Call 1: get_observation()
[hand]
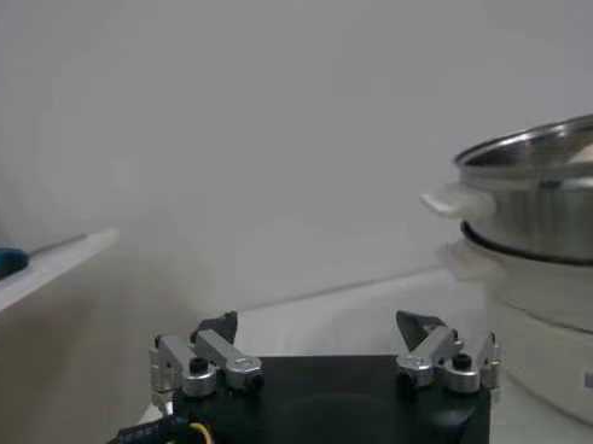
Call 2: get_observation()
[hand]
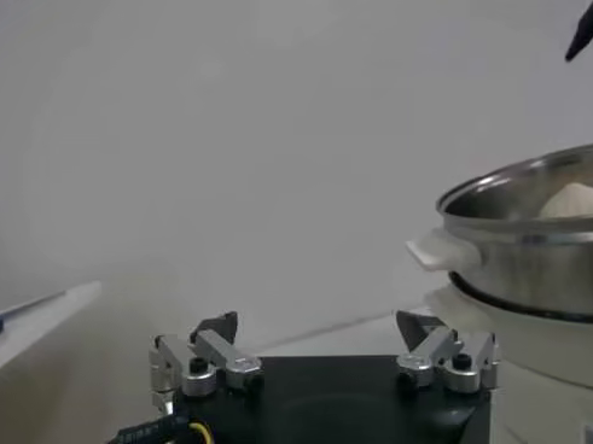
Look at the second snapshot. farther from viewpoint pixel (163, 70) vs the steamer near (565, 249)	pixel (163, 70)
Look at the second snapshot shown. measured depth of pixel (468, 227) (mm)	320
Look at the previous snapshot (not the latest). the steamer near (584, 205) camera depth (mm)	262
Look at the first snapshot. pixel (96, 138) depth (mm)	656
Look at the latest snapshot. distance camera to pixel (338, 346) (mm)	618
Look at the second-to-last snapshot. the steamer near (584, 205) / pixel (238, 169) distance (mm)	497
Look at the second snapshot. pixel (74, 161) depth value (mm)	637
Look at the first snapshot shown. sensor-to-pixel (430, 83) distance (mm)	619
